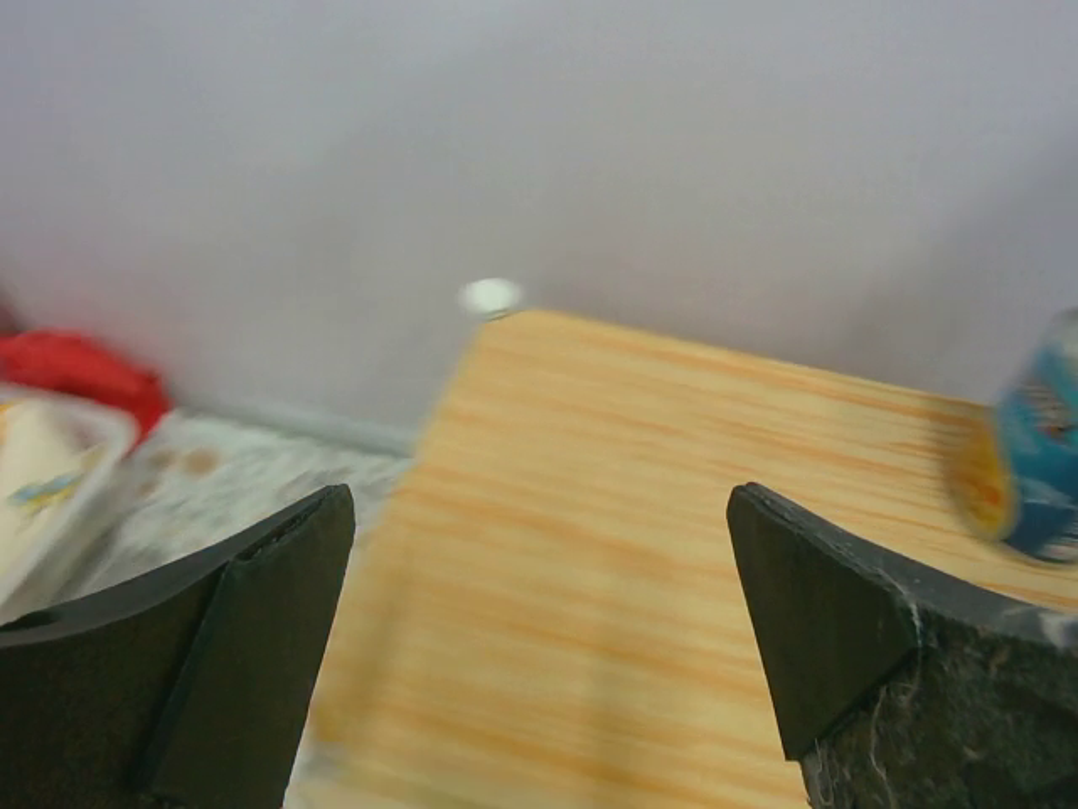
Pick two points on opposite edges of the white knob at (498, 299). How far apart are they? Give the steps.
Real size ≈ 4.2 cm
Endpoints: (460, 299), (521, 299)
Apparent size = 521 - 460 = 61 px
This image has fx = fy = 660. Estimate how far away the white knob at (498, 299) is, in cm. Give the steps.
Distance = focal length * real size / apparent size = 660 * 4.2 / 61 = 45.4 cm
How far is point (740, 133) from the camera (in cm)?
46.5
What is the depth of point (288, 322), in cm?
68.2
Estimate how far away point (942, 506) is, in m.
0.371
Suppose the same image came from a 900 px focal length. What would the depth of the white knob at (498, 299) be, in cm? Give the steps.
Distance = focal length * real size / apparent size = 900 * 4.2 / 61 = 62.0 cm
